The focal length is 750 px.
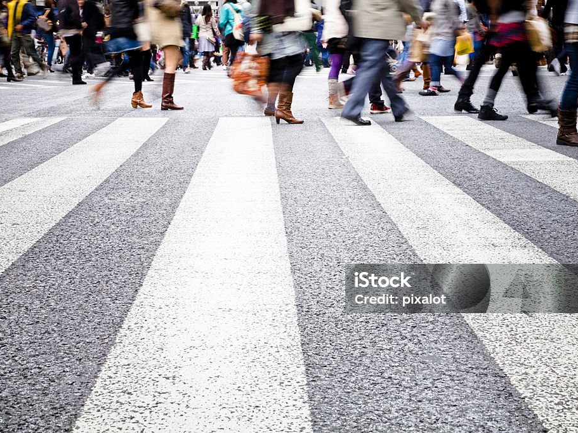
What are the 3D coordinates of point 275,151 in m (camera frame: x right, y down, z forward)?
(-0.11, -0.56, 6.44)

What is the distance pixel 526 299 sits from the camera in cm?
286

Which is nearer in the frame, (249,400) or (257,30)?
(249,400)

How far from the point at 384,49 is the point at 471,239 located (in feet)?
13.3

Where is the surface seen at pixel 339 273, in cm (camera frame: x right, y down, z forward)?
(22, 25, 322)

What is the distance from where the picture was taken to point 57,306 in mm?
2833

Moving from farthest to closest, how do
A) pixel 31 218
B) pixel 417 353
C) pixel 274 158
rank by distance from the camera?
pixel 274 158, pixel 31 218, pixel 417 353

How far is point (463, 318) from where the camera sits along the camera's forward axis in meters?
2.69

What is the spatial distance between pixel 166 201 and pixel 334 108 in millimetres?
5651

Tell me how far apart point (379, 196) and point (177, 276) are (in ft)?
6.09

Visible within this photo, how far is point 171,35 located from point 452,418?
27.0 feet

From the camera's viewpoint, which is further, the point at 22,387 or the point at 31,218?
the point at 31,218

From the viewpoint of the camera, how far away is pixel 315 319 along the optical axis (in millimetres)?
2704

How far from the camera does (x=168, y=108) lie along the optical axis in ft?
32.4

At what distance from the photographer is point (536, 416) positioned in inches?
78.9

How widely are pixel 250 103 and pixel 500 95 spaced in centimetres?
385

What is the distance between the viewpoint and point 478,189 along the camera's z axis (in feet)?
16.0

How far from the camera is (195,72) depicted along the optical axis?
22005mm

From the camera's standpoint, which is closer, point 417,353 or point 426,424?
point 426,424

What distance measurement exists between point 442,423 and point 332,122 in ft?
21.9

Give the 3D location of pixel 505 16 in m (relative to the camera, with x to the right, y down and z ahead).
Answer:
(2.25, -2.08, 7.79)

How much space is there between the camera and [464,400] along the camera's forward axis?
210cm

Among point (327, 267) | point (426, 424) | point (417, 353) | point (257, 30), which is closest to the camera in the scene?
point (426, 424)
